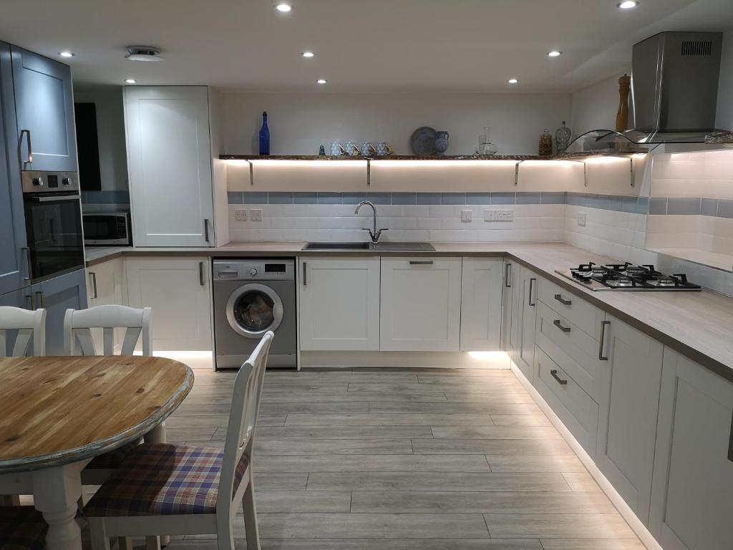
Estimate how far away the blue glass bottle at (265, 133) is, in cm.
459.8
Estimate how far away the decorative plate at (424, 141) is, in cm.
464.1
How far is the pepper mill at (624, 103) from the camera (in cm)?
338.5
